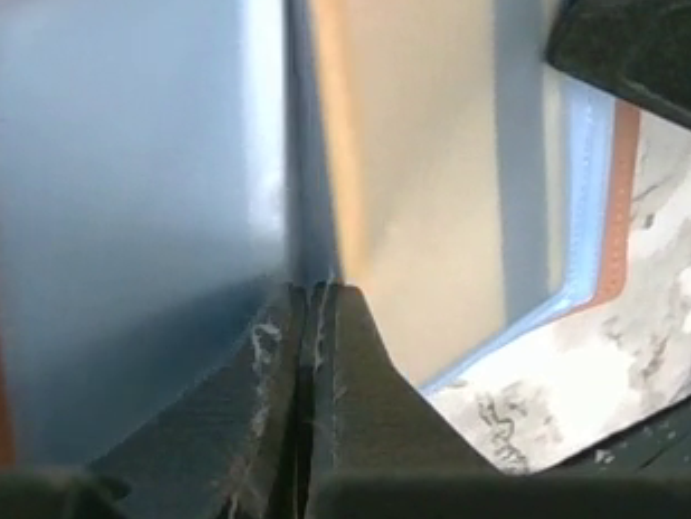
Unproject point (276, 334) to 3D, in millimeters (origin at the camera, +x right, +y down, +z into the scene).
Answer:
(-8, 9, 117)

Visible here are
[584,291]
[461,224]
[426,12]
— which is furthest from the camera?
[584,291]

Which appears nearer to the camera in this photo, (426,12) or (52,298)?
(52,298)

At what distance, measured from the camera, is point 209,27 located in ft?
0.39

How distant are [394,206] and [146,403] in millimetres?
49

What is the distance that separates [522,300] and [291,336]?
0.09m

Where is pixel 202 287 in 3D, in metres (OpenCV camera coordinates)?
(-0.019, 0.004, 0.132)

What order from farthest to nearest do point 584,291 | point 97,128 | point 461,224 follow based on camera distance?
point 584,291
point 461,224
point 97,128

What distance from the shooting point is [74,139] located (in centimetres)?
11.1

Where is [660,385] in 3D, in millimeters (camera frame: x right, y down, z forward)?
(95, 38, 294)

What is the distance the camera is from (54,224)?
0.11m

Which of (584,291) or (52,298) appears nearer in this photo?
(52,298)

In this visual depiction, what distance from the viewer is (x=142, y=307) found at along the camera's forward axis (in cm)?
12.6

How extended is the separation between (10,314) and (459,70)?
78 mm

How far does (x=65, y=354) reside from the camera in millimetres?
121

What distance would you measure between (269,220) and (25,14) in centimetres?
4.6

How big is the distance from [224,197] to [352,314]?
23 mm

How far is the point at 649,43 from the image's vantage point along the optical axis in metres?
0.16

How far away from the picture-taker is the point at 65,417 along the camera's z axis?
4.90 inches

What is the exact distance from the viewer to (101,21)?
10.7 cm

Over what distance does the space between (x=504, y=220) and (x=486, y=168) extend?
0.01 m

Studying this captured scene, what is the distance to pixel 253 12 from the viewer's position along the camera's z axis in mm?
121
